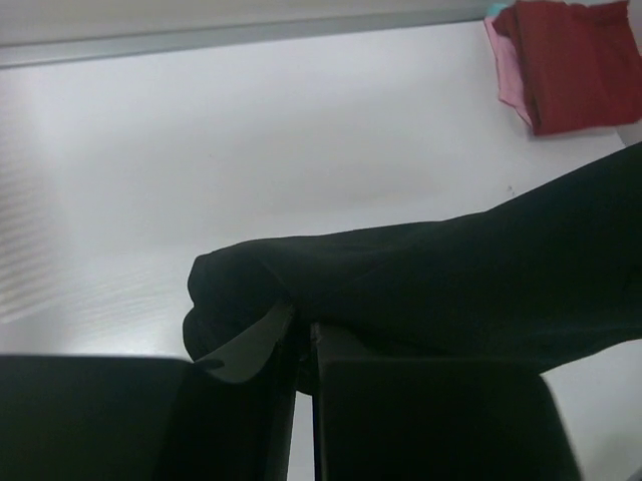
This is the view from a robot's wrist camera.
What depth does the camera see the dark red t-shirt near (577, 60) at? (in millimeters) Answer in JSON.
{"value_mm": 585}
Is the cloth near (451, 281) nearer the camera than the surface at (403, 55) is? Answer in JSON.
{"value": true}
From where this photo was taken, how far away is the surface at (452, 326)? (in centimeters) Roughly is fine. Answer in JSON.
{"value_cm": 12}
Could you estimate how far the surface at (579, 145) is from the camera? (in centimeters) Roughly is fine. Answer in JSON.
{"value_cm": 65}
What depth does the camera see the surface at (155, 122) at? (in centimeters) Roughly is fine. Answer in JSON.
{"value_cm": 44}
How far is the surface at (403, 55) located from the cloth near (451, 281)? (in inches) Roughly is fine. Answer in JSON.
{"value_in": 22}
